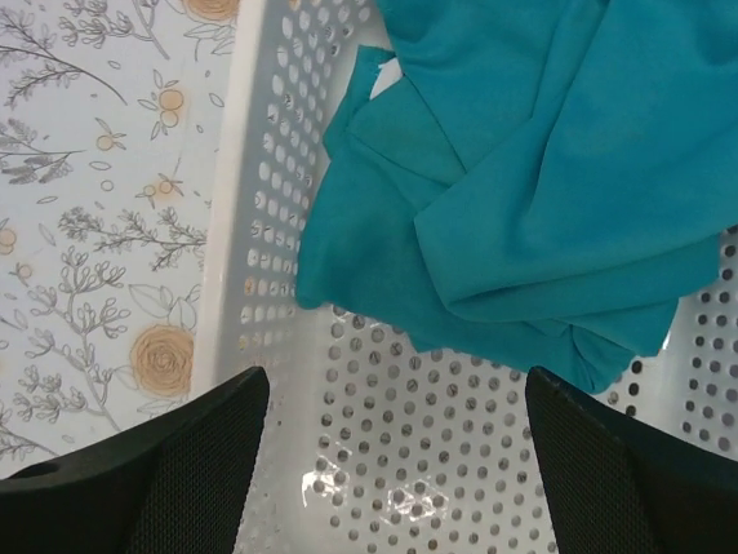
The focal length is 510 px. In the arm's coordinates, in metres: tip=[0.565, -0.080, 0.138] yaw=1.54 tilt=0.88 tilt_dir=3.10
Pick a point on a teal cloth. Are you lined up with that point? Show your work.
Teal cloth: at (521, 207)
Going straight down, the gripper lands at: (396, 351)
Offset right in the picture ≈ 0.054 m
Offset up in the picture ≈ 0.065 m
Picture right, in the arm's axes = (cos(yaw), sin(yaw)) = (cos(1.54), sin(1.54)) = (0.031, 1.000)
Picture up, in the arm's axes = (-sin(yaw), cos(yaw)) = (-1.000, 0.031)
Move = offset right · picture right + offset up · picture up = 0.054 · (0.031, 1.000) + 0.065 · (-1.000, 0.031) = (-0.063, 0.056) m
Target = tip + move = (0.565, -0.080) + (-0.063, 0.056) = (0.502, -0.024) m
Length of the move = √((-0.063)² + 0.056²) = 0.084 m
Lined up (within 0.02 m)? 0.084 ≥ 0.02, so no
